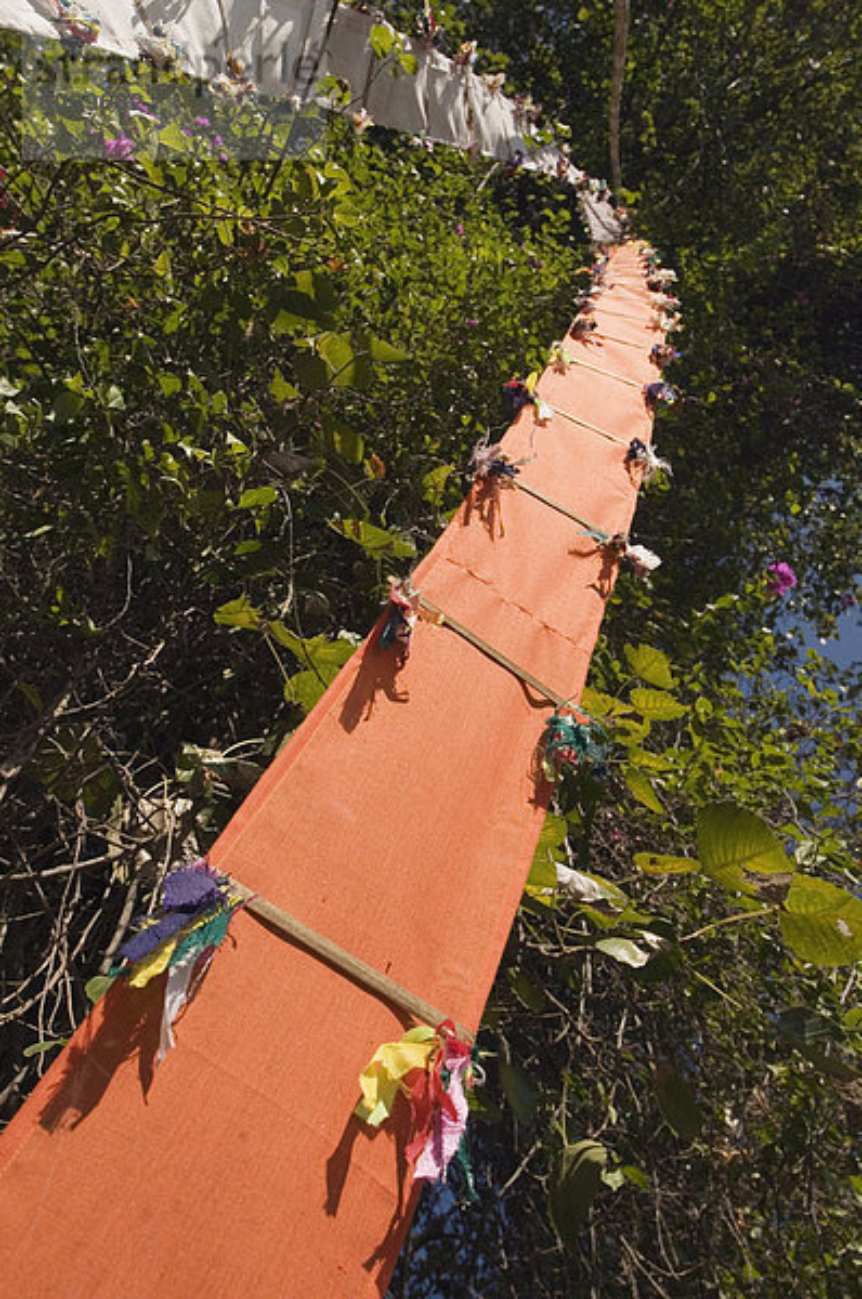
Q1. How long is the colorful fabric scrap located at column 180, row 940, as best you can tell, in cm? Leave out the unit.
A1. 19.6

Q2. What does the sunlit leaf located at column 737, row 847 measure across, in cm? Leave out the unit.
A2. 8.9

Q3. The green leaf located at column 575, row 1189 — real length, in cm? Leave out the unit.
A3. 13.5

